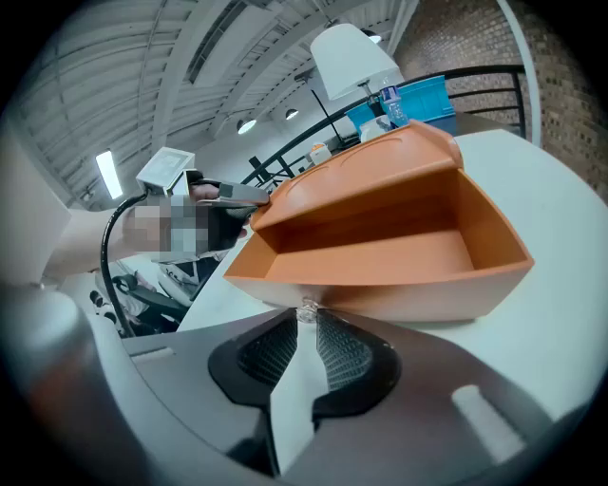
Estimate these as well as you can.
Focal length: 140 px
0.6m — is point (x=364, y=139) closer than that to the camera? Yes
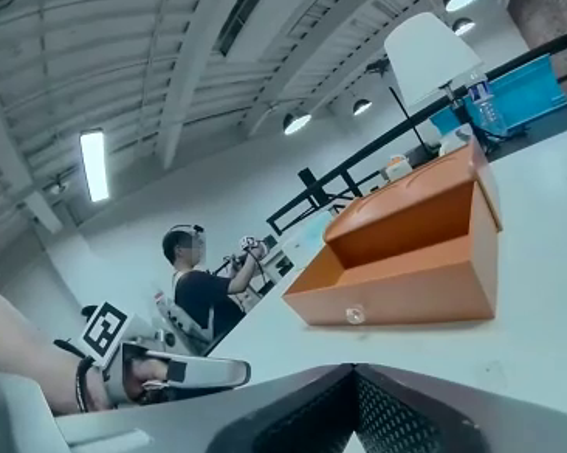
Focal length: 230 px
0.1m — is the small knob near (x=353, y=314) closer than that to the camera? No
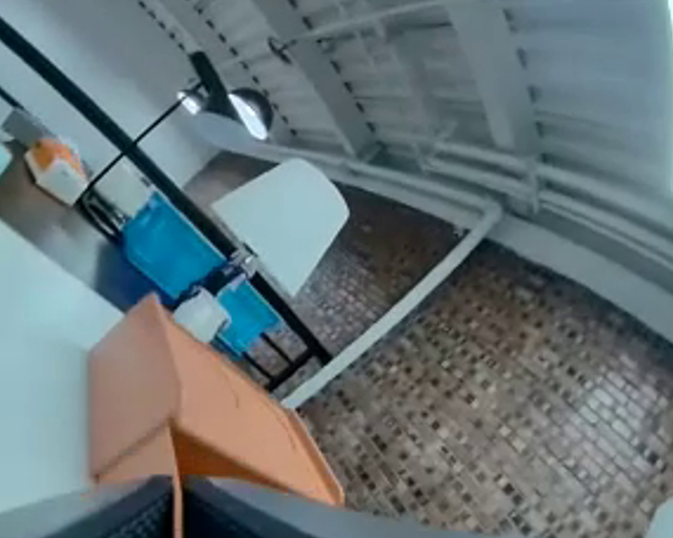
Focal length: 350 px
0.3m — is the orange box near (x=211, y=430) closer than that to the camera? Yes
